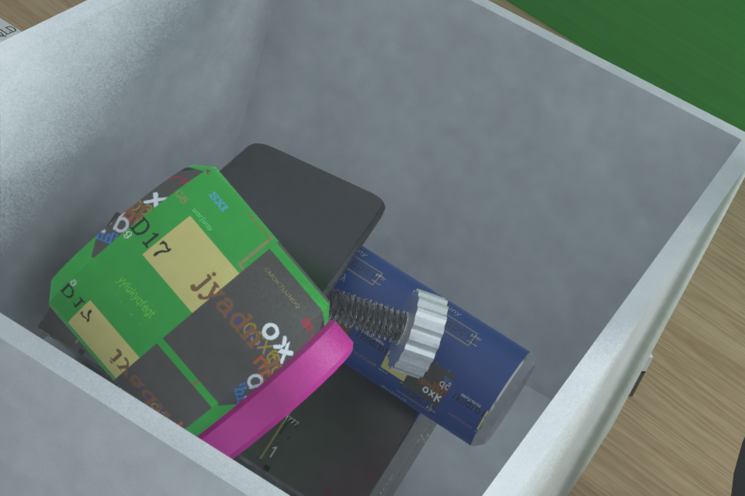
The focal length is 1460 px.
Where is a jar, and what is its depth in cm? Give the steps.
Pixel: (201, 311)
Edges: (117, 218), (286, 415)
Apparent size = √((286 − 117)² + (415 − 218)²) = 260 px
True size ≈ 9.4 cm
Distance = focal length × true size / apparent size = 1460 × 9.4 / 260 = 52.8 cm
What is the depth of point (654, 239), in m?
0.82
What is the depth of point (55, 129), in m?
0.71
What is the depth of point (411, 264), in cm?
90.7
